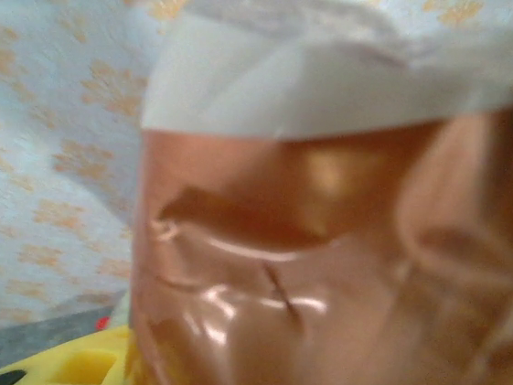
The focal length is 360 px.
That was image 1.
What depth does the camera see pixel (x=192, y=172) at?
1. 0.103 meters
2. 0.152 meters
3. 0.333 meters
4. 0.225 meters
3
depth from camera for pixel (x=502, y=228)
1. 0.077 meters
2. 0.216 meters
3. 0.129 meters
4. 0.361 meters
4
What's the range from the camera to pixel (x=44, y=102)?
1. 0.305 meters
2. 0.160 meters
1
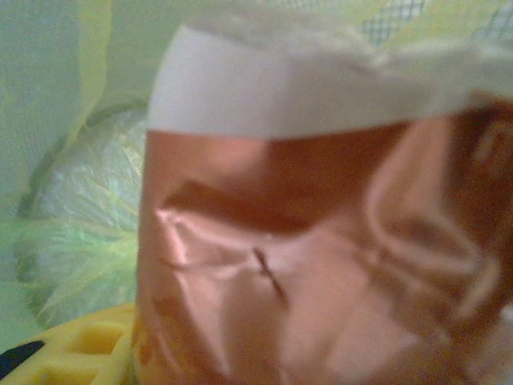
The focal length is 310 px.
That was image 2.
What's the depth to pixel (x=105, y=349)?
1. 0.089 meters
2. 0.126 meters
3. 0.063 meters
3
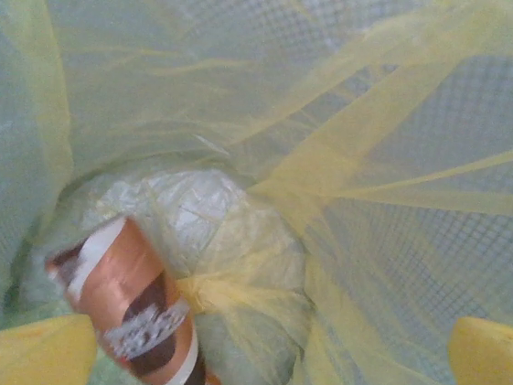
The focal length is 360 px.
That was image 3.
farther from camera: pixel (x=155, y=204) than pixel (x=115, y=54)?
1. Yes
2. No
1
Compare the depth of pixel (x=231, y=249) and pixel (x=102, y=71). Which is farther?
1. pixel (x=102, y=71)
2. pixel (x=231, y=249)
2
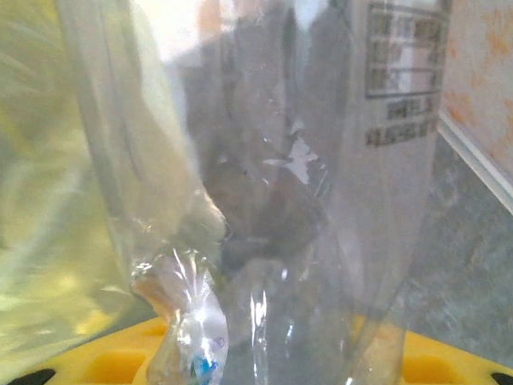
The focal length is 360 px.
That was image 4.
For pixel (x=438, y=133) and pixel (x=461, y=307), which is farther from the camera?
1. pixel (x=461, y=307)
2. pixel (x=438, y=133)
2
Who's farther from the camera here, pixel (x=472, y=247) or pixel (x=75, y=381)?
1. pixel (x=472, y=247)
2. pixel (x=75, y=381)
1
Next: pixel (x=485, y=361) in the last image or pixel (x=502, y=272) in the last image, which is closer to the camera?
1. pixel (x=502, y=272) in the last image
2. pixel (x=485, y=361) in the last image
2
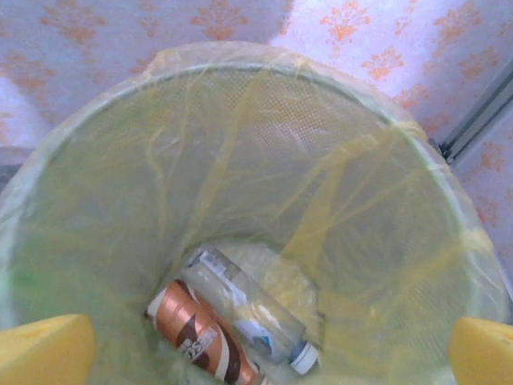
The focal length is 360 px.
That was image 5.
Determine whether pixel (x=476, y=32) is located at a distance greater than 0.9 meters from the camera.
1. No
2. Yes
1
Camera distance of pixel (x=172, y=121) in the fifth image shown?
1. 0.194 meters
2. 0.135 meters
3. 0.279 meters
3
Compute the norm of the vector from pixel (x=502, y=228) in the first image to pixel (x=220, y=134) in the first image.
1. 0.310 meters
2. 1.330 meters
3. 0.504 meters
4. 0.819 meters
1
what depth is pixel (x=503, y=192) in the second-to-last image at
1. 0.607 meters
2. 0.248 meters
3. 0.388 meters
3
